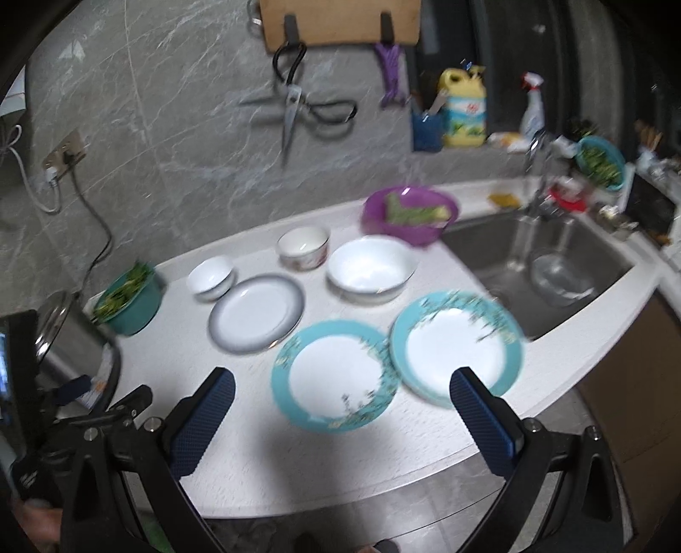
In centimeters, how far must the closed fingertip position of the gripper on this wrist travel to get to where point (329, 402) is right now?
22.6

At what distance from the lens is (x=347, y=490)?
24.1 cm

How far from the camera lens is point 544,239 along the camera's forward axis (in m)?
0.69

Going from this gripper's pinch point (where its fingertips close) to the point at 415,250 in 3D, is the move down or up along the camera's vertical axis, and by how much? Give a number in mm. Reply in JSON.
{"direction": "up", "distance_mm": 132}

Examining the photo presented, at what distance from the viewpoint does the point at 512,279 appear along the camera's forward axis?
736 mm

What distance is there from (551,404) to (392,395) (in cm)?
24.3

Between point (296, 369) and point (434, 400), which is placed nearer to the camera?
point (434, 400)

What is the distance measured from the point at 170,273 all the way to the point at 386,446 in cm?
64.1

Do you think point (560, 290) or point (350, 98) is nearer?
point (350, 98)

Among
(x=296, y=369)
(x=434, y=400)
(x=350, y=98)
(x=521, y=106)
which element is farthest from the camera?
(x=521, y=106)

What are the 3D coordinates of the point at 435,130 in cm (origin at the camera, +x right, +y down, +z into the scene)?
(23.6, -41.3, 53.3)

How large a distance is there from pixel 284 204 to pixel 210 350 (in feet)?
1.20

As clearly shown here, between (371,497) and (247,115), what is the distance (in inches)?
26.39

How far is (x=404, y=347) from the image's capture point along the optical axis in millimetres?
362

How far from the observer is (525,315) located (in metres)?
0.63

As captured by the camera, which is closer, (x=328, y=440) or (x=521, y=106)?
(x=328, y=440)

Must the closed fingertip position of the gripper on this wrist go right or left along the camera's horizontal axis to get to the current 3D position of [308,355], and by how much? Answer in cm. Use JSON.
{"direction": "left", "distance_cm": 5.1}

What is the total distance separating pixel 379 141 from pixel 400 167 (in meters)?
0.09

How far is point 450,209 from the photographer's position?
0.52 m

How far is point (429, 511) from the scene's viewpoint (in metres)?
0.47

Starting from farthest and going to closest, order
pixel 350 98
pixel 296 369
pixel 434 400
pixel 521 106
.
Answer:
pixel 521 106 > pixel 350 98 > pixel 296 369 > pixel 434 400

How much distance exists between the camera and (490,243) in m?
0.70

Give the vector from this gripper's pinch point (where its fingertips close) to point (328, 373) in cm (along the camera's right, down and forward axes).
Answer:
(-2.0, 7.6, 23.1)

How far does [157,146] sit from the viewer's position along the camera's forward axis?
0.39 m

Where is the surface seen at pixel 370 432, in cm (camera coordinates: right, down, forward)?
(3.7, 17.2, 29.2)

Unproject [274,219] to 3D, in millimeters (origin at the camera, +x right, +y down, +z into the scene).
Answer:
(-162, -180, 598)

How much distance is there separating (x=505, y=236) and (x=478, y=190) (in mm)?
171
